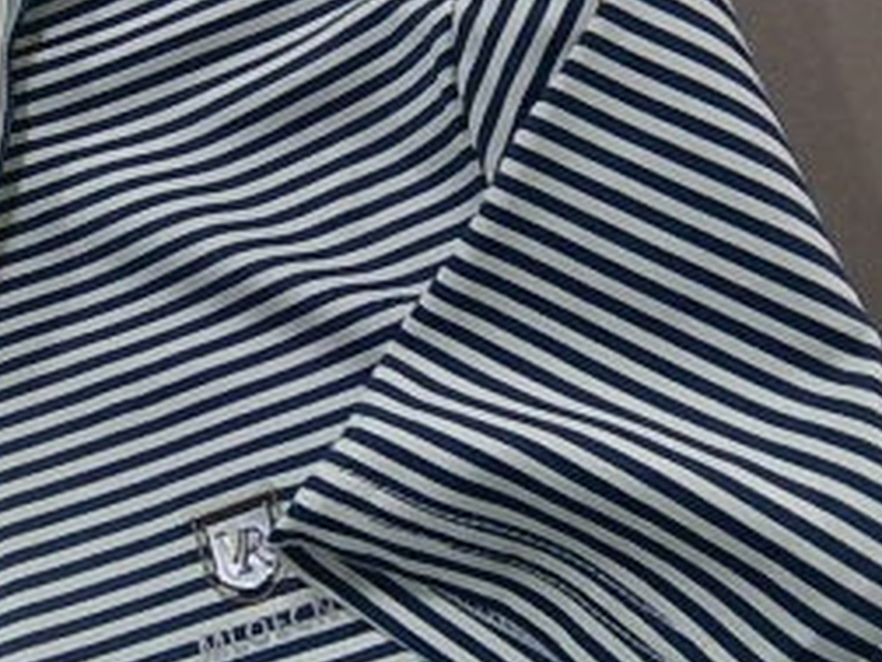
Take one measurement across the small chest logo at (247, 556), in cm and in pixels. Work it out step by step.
True size ≈ 1.9 cm
Opposite edges: (232, 511), (260, 594)
Apparent size = √((260 - 232)² + (594 - 511)²) = 88 px
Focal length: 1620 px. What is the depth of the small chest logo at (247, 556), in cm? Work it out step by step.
Depth = focal length × true size / apparent size = 1620 × 1.9 / 88 = 35.0 cm
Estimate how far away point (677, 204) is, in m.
0.310
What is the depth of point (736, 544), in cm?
28.6
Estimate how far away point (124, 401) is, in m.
0.365
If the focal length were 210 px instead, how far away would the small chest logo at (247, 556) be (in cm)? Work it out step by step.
Depth = focal length × true size / apparent size = 210 × 1.9 / 88 = 4.5 cm
